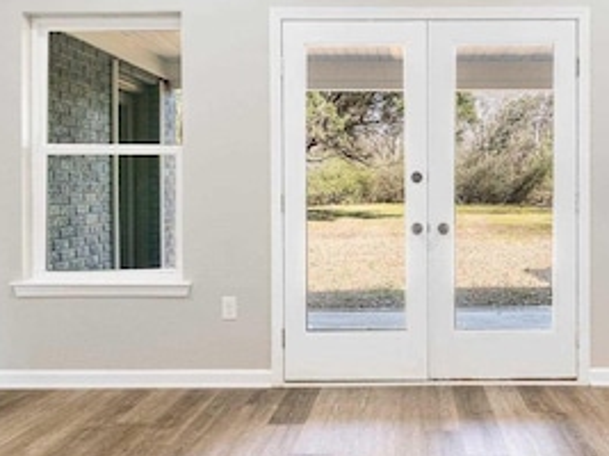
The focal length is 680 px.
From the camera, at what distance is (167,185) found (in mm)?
4100

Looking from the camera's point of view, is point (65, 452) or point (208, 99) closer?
point (65, 452)

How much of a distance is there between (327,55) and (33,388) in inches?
96.9

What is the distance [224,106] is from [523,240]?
1836mm

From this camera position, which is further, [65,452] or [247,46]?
[247,46]

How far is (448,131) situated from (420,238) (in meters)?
0.62

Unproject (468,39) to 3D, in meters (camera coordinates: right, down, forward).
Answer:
(0.93, -1.06, 3.66)

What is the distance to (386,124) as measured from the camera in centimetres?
377

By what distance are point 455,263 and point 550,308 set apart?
23.7 inches

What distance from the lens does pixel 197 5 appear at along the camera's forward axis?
387 centimetres

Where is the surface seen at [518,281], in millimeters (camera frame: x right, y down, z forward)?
(1226, 301, 3705)

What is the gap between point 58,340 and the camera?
407 centimetres

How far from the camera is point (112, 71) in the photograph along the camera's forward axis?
4177 millimetres

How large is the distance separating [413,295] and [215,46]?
5.83ft

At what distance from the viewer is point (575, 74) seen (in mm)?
3565

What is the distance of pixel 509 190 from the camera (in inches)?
145

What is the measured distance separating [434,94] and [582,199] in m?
1.02

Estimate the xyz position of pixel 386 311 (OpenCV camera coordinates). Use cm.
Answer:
(49, 47, 383)

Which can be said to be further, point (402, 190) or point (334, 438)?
point (402, 190)

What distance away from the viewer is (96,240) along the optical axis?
420 centimetres

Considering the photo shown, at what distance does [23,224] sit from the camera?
410 cm
